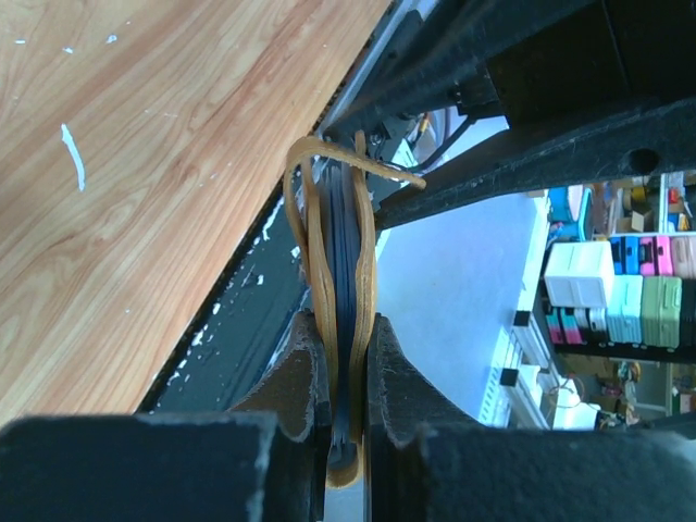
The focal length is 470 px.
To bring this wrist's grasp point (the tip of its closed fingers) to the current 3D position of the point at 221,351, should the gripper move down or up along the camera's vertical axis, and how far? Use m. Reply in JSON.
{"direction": "down", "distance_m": 0.042}

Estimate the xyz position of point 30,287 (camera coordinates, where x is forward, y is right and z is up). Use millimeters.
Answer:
(227, -153, -13)

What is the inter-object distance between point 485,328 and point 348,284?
1.988 feet

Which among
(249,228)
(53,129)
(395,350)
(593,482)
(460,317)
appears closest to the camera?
(593,482)

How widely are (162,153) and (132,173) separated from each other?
0.024m

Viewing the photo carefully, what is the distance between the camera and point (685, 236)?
12.808ft

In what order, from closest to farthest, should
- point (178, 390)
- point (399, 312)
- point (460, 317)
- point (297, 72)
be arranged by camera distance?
1. point (178, 390)
2. point (297, 72)
3. point (399, 312)
4. point (460, 317)

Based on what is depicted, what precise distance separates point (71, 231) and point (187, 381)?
0.113 meters

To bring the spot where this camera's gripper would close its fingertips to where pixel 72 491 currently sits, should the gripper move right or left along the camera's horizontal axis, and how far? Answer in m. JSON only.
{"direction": "left", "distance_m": 0.019}

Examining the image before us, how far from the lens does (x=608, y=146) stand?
4.93 inches

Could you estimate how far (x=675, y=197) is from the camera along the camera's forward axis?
4145 mm

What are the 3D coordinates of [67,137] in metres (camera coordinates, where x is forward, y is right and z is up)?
(0.241, -0.143, 0.063)

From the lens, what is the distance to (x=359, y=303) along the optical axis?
0.379 ft

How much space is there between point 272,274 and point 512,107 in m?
0.244

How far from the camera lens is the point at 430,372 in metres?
0.545

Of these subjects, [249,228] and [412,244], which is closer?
[249,228]

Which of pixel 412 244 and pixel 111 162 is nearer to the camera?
pixel 111 162

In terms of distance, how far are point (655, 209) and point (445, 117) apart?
4.433 meters

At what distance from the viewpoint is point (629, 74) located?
0.121 metres

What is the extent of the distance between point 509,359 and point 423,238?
1.113 feet

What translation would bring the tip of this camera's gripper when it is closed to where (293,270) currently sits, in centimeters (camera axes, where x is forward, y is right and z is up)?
(22.1, -4.4, 1.2)

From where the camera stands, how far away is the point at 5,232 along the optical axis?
0.219 meters

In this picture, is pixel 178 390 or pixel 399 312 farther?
pixel 399 312

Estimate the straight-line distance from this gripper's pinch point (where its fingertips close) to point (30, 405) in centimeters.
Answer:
17.9

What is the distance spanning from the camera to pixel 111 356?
25.7 cm

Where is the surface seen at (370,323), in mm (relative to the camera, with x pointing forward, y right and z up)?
(115, 5, -15)

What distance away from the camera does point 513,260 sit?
789 mm
